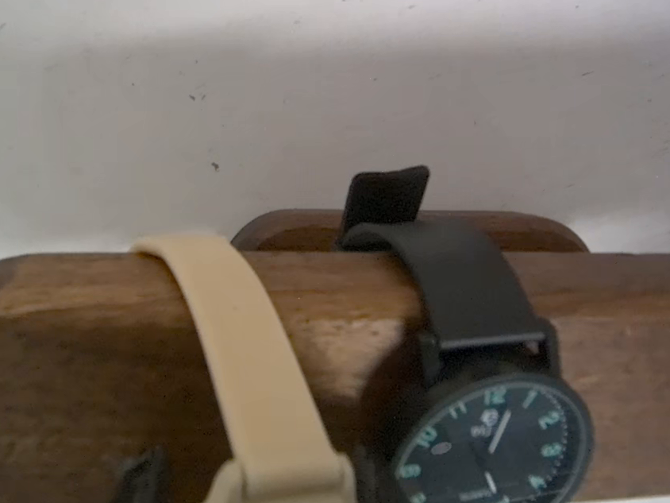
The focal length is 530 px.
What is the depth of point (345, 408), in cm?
9.4
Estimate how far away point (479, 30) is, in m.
0.189
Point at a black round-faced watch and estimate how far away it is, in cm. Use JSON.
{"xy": [490, 441], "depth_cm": 9.3}
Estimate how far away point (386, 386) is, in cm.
9.4
